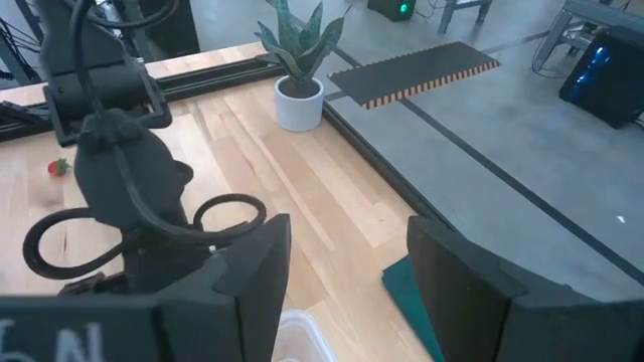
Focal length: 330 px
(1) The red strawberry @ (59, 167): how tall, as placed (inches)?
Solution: 0.8 inches
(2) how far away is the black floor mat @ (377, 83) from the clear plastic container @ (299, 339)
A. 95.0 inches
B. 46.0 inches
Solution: A. 95.0 inches
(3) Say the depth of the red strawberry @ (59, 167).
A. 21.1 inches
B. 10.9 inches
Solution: A. 21.1 inches
